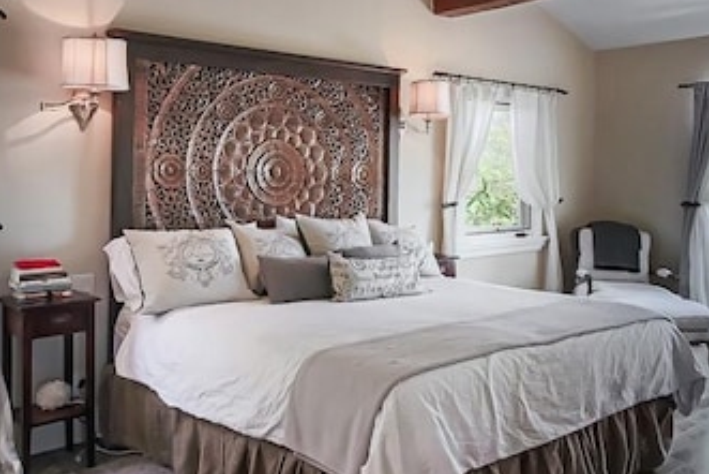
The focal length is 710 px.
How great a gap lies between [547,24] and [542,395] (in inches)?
162

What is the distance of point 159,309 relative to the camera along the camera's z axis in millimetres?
3336

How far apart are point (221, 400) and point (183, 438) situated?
1.37ft

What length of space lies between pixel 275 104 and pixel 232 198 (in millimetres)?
616

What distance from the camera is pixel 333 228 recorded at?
4.01 m

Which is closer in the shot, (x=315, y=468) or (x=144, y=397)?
(x=315, y=468)

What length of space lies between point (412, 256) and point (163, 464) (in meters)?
1.56

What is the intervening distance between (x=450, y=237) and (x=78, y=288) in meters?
2.55

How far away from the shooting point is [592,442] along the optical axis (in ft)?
8.99

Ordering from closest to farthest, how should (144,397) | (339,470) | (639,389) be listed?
(339,470)
(639,389)
(144,397)

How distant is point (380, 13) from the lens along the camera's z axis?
4647 millimetres

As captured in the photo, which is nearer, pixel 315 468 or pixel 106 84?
pixel 315 468

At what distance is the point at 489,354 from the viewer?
245 cm

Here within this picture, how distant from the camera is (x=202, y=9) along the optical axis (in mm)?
3880

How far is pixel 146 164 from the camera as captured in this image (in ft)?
12.3

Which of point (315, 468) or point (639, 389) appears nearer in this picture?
point (315, 468)

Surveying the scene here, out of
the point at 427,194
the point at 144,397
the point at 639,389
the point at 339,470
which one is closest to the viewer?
the point at 339,470

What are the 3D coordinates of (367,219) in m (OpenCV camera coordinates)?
(0.09, -0.12, 4.50)

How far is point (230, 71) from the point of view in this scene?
157 inches

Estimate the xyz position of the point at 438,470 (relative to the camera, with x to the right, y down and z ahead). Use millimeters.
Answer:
(255, 688, 2154)

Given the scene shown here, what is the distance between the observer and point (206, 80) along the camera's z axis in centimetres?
389

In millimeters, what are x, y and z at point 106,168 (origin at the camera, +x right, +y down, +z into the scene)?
(-1224, -351, 3656)

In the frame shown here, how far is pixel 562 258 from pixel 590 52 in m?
1.88
